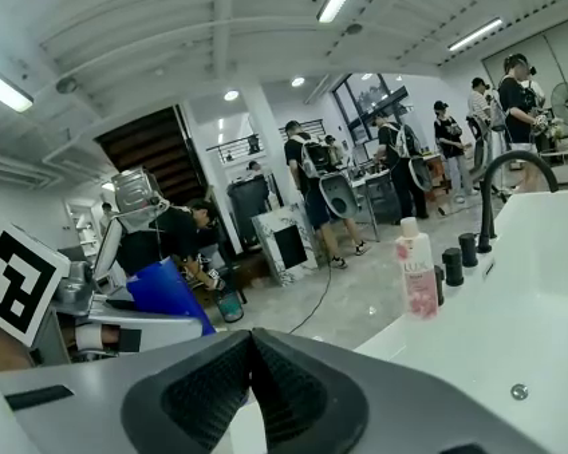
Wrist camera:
Please determine how far apart the spot at pixel (134, 172) and the held bottle at (418, 273) are. Use meters. Digits only.
Answer:
2.96
Which is closer to the camera if you compare the held bottle at (418, 273) and the spot at pixel (157, 101)?
Answer:
held bottle at (418, 273)
Is the spot at pixel (193, 168) further away from the camera than the spot at pixel (115, 338)? Yes or no?
Answer:
yes
